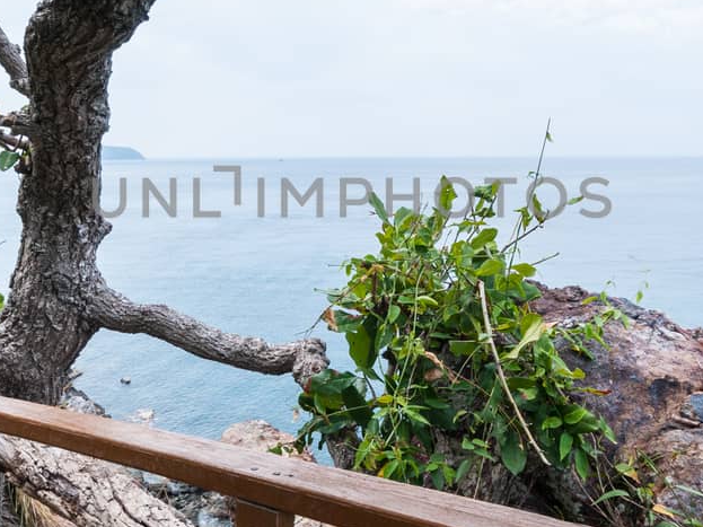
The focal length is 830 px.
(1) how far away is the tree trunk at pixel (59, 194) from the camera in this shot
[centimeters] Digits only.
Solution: 256.5
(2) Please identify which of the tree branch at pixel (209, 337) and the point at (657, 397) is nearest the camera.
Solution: point at (657, 397)
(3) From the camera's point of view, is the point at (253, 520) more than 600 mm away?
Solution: Yes
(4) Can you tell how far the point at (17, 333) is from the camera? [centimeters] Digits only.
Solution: 255.8
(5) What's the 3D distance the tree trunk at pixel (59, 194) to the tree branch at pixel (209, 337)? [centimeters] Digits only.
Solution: 67.7
